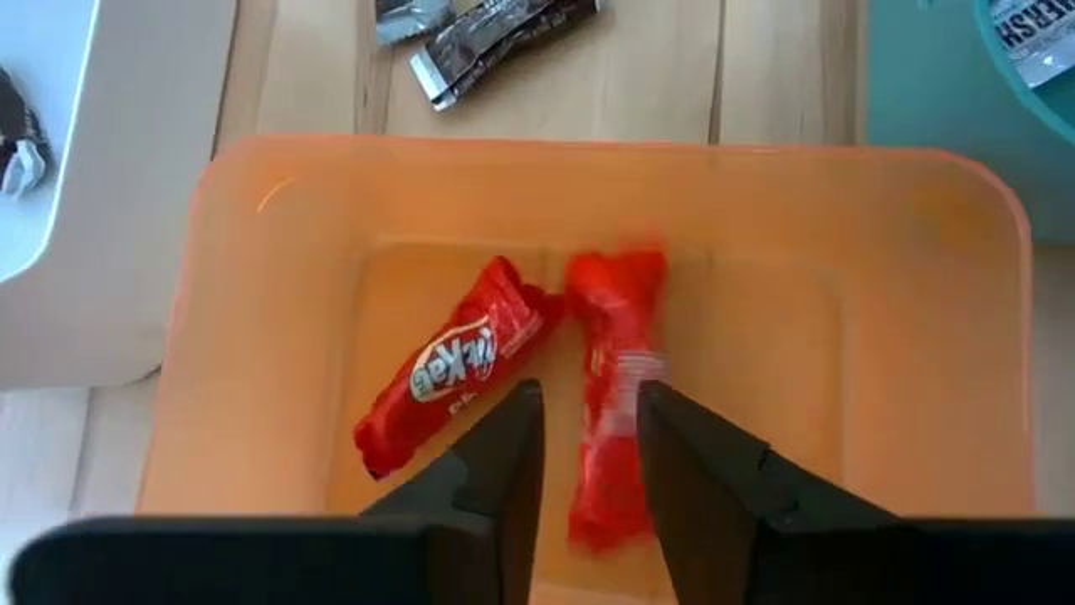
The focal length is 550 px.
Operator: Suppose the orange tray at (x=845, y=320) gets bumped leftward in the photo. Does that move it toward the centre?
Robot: yes
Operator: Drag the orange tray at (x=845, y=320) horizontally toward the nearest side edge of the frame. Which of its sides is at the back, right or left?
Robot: left
